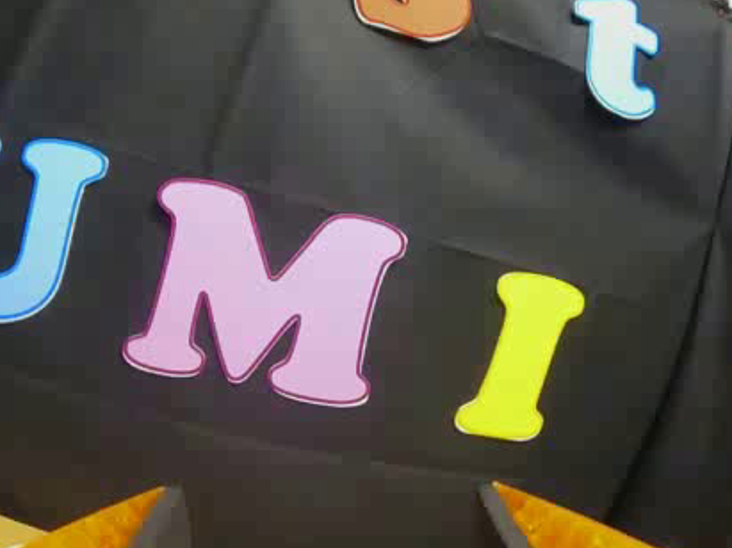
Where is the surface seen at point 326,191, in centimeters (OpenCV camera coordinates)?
(-5.4, -13.1, 79.9)

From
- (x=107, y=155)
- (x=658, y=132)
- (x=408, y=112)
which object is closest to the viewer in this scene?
(x=107, y=155)

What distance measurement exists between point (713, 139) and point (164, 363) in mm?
1059

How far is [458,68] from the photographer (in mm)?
843

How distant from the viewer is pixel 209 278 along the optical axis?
766 millimetres

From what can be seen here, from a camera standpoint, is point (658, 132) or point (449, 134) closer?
point (449, 134)

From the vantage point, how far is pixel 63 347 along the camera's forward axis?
0.727 meters

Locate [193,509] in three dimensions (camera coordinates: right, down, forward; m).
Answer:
(-0.247, 0.396, 0.759)

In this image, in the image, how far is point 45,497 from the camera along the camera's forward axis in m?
0.717

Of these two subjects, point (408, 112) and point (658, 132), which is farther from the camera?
point (658, 132)

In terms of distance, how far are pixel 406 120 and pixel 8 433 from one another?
0.793m

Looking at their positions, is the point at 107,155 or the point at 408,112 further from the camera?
the point at 408,112

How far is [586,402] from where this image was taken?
0.906 meters

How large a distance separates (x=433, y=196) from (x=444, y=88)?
0.644 feet

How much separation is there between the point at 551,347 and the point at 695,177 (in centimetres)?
46.8

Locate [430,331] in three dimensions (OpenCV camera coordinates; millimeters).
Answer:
(93, 96, 835)

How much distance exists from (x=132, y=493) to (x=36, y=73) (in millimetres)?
721

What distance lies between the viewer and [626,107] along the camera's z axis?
2.968ft

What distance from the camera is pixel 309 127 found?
0.793 metres

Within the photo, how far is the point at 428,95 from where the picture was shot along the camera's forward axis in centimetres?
83.3

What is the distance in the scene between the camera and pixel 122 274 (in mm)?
744

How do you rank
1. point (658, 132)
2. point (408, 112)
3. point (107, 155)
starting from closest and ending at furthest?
point (107, 155)
point (408, 112)
point (658, 132)

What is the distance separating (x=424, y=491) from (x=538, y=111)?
0.706 metres
